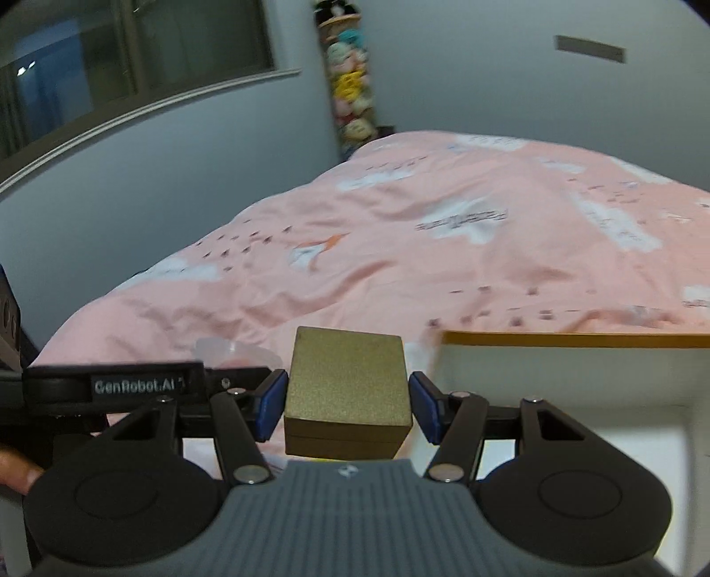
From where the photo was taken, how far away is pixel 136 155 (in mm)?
1050

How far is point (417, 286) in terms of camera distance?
0.435 m

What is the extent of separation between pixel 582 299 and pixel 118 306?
622mm

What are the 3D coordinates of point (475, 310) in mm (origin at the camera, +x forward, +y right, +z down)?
(396, 153, 14)

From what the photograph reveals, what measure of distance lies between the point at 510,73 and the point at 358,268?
177.8 cm

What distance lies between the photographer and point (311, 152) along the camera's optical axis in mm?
1919

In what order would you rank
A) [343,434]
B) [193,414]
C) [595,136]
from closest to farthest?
1. [193,414]
2. [343,434]
3. [595,136]

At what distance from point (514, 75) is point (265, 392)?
206.8cm

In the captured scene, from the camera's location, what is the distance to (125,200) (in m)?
1.071

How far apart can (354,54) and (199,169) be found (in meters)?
1.194

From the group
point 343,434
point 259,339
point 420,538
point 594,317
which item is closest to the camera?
point 420,538

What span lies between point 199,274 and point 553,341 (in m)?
0.455

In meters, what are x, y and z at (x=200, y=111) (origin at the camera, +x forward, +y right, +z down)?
(1.225, -0.693, -0.858)

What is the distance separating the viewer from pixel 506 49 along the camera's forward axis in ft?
4.339

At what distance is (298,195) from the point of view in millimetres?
766

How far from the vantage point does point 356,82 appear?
1.754 meters

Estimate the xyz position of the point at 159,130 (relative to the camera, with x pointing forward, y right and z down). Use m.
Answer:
(1.096, -0.810, -0.714)

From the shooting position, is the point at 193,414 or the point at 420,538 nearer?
the point at 420,538

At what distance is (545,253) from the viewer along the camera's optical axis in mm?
456

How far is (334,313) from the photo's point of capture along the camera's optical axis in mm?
443

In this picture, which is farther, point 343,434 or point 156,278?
point 156,278

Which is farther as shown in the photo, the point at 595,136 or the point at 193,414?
the point at 595,136

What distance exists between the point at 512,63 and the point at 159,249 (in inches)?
81.55
